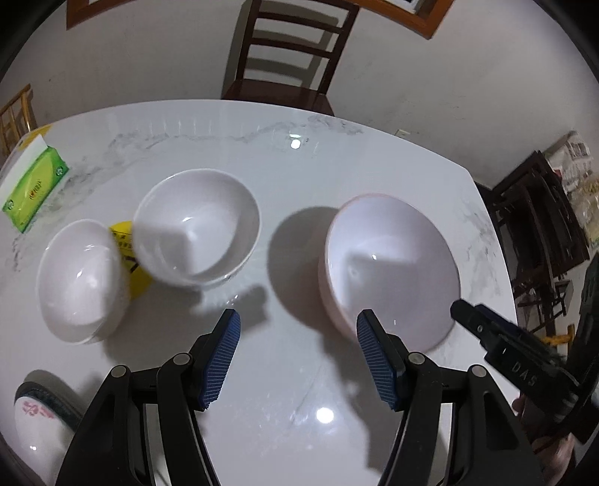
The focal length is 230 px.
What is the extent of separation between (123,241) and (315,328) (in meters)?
0.234

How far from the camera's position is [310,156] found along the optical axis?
32.6 centimetres

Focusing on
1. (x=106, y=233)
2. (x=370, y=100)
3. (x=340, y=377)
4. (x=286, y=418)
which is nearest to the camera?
(x=106, y=233)

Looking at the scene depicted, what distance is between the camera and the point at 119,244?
203 mm

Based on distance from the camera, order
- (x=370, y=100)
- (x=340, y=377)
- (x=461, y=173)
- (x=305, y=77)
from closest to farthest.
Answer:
(x=340, y=377)
(x=461, y=173)
(x=305, y=77)
(x=370, y=100)

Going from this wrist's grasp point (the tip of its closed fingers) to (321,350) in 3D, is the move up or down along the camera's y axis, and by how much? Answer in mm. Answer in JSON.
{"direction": "down", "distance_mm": 61}

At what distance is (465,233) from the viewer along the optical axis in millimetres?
361

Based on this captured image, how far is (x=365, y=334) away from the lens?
99mm

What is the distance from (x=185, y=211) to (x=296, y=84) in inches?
35.33

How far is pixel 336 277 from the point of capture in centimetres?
25.3

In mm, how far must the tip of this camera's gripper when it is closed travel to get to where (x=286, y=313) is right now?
98

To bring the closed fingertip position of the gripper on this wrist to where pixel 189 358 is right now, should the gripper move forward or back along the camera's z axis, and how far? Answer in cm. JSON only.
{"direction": "back", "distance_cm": 5.9}

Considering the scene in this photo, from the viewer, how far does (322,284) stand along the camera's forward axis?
184mm

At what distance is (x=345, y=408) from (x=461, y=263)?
0.301m

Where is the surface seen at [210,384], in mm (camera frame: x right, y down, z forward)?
(-31, 47, 69)

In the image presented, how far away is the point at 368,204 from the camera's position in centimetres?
20.7

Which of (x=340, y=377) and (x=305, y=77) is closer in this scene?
(x=340, y=377)

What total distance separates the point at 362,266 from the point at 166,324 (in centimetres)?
22.4

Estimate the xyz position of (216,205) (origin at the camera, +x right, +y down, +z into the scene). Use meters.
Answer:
(-0.085, -0.051, 0.227)

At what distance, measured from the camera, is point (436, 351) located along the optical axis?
246 millimetres

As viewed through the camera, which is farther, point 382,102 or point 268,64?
point 382,102

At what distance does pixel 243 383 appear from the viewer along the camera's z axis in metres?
0.186

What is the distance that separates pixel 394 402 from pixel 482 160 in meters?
1.866

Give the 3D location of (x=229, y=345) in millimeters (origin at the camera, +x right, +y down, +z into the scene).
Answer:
(-31, 40, 93)

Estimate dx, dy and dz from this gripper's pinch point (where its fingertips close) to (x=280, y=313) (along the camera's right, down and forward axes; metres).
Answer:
(-0.018, 0.023, 0.092)

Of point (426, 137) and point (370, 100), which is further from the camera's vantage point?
point (426, 137)

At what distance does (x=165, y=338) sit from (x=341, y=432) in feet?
0.658
